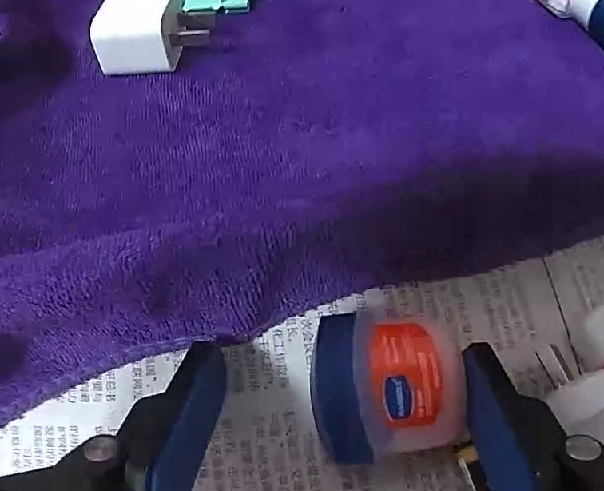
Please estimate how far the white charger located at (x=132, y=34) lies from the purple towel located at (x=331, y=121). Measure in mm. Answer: ~78mm
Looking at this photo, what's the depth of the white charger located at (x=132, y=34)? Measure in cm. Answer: ~15.4cm
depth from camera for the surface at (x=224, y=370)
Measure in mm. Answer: ~121mm
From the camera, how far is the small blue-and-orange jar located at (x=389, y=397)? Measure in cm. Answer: ~10.3cm
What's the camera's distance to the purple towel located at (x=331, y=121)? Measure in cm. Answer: ~15.9cm
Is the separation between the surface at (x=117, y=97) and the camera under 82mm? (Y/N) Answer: N
